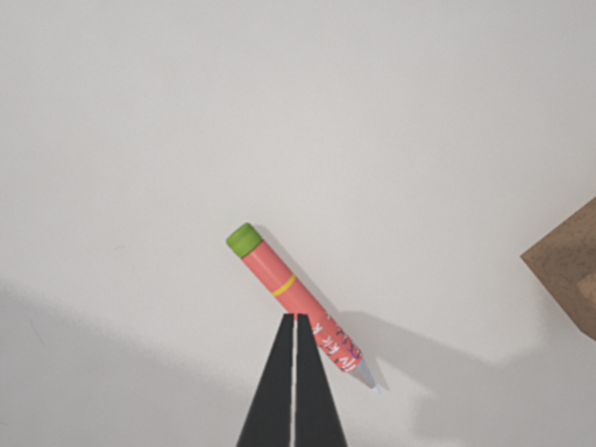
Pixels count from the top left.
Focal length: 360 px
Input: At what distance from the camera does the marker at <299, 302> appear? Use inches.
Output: about 5.5 inches
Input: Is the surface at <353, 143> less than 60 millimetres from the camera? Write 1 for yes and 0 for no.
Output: 0
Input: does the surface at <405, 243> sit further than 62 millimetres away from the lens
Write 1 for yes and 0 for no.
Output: 1
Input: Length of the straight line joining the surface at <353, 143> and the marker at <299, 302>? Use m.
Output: about 0.066 metres
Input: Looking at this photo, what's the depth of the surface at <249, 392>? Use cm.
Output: about 16.4 centimetres
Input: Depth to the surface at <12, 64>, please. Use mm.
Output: about 132 millimetres
